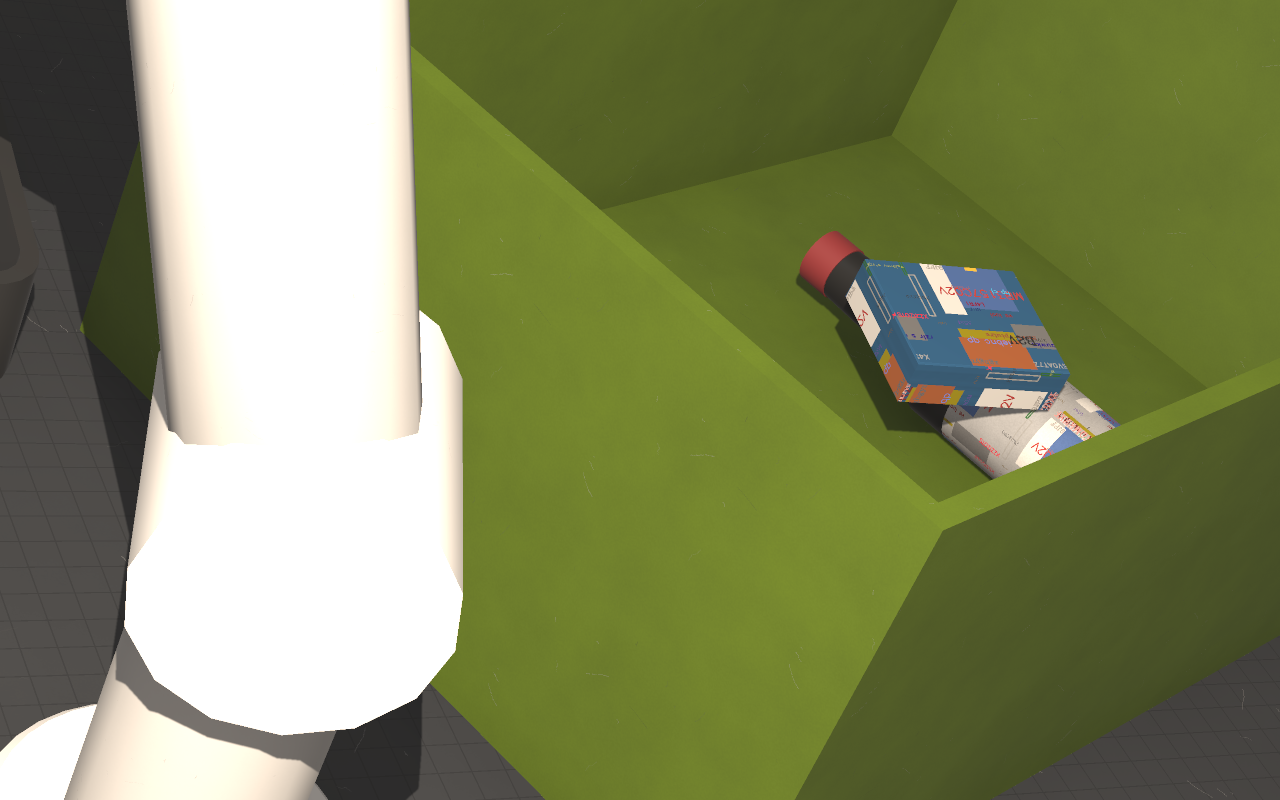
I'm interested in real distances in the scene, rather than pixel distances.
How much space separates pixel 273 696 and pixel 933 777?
35.3 cm

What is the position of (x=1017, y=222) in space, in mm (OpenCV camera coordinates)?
(215, -101, 1630)

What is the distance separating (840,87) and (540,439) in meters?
0.563

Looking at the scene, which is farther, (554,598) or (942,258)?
(942,258)

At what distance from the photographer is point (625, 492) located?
105.8 centimetres

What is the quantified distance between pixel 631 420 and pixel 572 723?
0.131 meters

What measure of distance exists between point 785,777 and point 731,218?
21.49 inches

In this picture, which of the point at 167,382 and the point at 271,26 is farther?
the point at 167,382

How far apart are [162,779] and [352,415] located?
0.521 feet

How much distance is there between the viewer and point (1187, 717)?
132.4cm

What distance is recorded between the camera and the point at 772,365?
1.008m

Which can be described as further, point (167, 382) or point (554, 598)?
point (554, 598)

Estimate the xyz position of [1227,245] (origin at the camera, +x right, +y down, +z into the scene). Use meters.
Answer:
(0.316, -0.083, 1.544)

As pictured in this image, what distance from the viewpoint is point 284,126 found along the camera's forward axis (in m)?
0.780

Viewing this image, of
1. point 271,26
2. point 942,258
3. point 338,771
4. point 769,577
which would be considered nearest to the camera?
point 271,26

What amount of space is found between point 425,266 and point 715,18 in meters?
0.392

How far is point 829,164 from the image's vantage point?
161.8 centimetres

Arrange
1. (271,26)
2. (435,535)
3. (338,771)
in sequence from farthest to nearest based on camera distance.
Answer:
(338,771) → (435,535) → (271,26)

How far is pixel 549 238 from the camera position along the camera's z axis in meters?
1.055

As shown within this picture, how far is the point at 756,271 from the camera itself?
4.906 ft

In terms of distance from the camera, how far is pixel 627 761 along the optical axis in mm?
1088

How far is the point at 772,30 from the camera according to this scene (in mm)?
1495

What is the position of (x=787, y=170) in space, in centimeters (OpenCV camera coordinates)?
(8.2, -12.8, 159.5)
